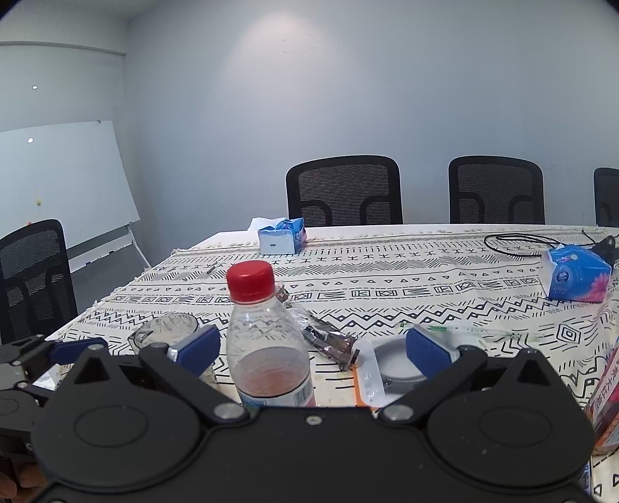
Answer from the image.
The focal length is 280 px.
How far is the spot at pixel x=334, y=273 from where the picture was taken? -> 2.1 ft
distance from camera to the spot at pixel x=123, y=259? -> 6.2 ft
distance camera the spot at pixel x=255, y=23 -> 4.9 ft
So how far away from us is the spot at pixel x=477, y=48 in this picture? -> 4.0 ft
